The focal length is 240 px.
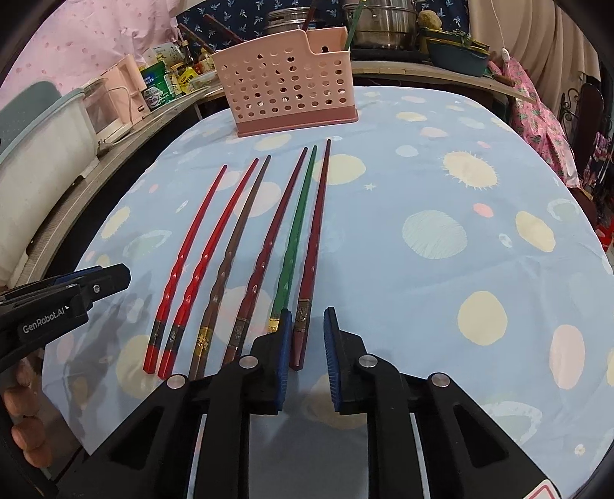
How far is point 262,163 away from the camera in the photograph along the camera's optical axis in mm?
254

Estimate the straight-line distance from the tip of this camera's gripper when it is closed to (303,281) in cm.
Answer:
2.9

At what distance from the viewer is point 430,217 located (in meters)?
0.162

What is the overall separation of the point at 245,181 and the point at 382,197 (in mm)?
138

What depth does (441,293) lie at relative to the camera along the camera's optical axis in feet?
0.414

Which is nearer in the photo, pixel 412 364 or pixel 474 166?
pixel 412 364

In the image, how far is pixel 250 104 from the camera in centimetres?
29.1

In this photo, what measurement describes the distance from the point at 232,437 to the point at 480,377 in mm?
122

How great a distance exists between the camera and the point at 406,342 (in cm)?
11.5

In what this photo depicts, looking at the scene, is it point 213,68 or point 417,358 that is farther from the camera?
point 213,68

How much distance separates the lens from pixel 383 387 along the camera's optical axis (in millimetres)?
60

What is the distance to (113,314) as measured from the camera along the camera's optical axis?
163 millimetres

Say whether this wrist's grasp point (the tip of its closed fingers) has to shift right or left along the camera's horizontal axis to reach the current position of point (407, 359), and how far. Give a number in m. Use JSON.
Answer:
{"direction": "right", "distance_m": 0.051}

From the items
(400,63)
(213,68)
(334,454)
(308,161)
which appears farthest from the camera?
(213,68)

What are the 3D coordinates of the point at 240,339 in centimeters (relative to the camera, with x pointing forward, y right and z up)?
(13.0, -4.0, -4.8)

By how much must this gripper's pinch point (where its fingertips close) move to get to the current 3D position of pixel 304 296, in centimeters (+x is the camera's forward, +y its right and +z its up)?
(1.3, -0.4, 1.4)

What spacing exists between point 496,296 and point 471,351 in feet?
0.140

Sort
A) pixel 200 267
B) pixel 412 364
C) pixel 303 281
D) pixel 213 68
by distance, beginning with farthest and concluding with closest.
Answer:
pixel 213 68, pixel 200 267, pixel 303 281, pixel 412 364

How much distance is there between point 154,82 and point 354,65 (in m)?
0.696

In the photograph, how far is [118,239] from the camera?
0.769 feet

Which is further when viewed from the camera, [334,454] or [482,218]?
[482,218]

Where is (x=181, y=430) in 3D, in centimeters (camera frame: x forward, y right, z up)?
(4.5, -3.5, -4.7)

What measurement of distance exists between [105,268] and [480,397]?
24.1cm

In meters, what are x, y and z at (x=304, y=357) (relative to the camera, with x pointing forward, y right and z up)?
(0.120, -0.002, -0.053)

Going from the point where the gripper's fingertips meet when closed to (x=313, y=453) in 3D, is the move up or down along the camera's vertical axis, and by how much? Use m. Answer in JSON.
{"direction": "down", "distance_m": 0.059}

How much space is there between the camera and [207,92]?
1.726 feet

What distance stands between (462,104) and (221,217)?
48.0 cm
